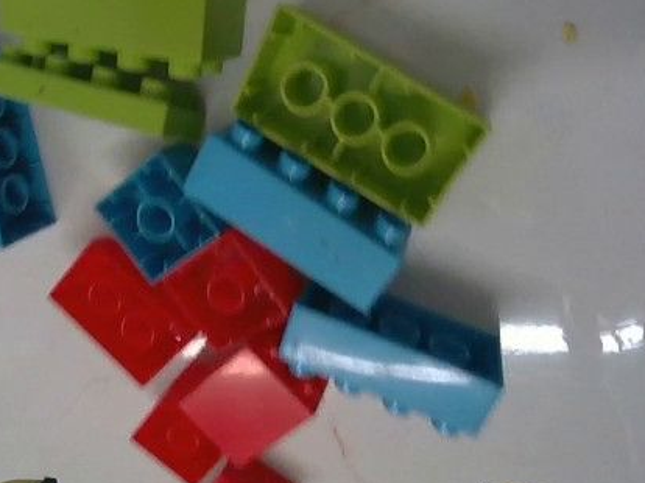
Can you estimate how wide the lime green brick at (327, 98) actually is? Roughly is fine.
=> 3 cm
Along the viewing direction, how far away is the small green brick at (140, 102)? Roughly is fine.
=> 17 cm
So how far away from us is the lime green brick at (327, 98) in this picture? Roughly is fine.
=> 16 cm
